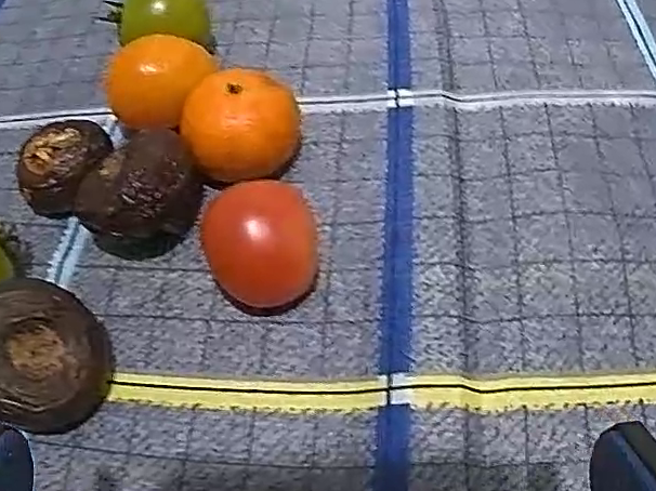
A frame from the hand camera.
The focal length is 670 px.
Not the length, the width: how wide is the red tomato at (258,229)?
3.1 cm, roughly.
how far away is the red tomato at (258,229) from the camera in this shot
The camera is 17.1 cm from the red tomato at (258,229).
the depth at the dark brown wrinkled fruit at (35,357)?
Looks like 16.0 cm.
